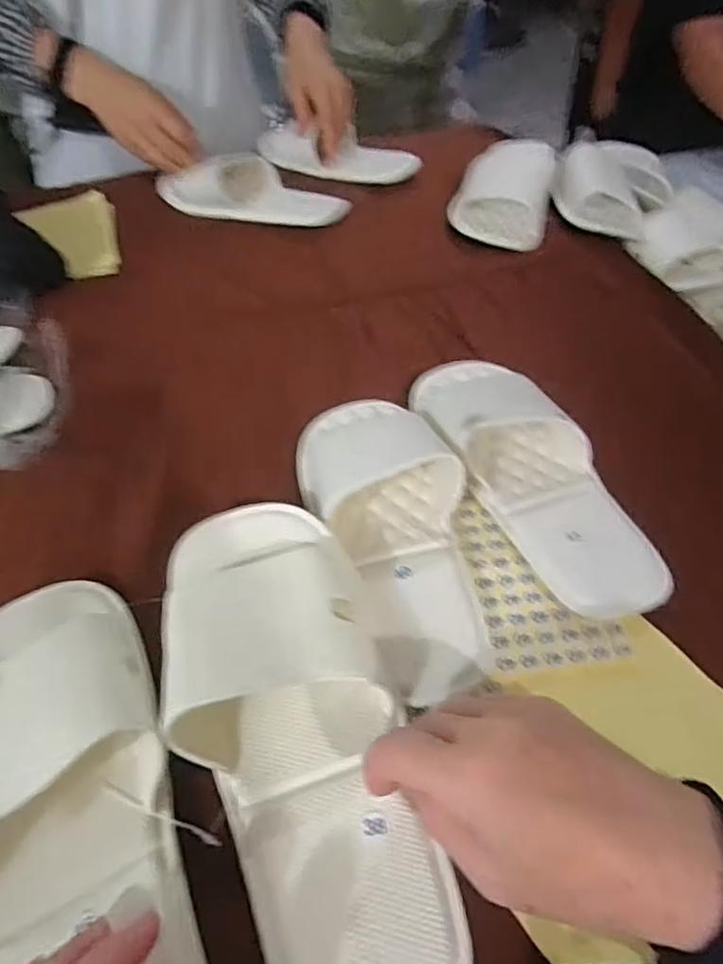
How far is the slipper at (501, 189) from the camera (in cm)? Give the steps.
Edges: (506, 140), (506, 251)
Actual size across the view ~ 13.1 cm
Size in pixels = 251 - 140 = 111 px
Focal length ~ 600 px
Distance from the camera = focal length * actual size / size in pixels = 600 * 13.1 / 111 = 70.8 cm
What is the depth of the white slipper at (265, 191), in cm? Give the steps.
Edges: (155, 182), (350, 203)
Actual size across the view ~ 23.6 cm
Size in pixels = sqrt((350 - 155)**2 + (203 - 182)**2) = 196 px
Distance from the camera = focal length * actual size / size in pixels = 600 * 23.6 / 196 = 72.2 cm
